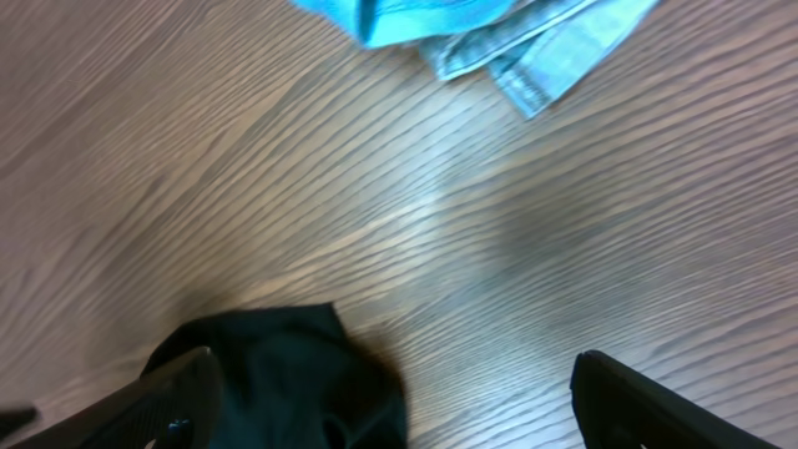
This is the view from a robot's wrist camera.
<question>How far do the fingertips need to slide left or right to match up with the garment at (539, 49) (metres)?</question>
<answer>0.082 metres to the right</answer>
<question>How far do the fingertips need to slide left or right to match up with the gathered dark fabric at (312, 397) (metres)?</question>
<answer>0.060 metres to the left</answer>
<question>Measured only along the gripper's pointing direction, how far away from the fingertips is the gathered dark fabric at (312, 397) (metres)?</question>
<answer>0.137 metres</answer>
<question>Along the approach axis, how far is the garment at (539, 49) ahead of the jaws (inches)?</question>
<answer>7.1 inches</answer>
